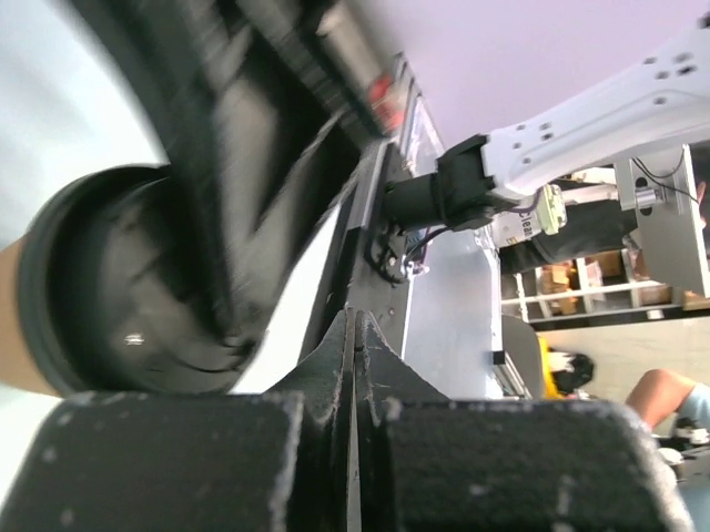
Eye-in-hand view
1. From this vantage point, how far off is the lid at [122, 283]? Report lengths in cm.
About 12.0 centimetres from the camera.
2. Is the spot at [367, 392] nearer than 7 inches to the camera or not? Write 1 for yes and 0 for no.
1
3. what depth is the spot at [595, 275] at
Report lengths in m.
The depth is 4.238 metres.
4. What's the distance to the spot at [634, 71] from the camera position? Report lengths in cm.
About 33.6 centimetres.
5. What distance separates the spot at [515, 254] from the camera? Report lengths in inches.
The camera is 67.2 inches from the spot at [515, 254].
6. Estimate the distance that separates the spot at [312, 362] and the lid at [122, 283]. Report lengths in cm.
About 6.2 centimetres apart.
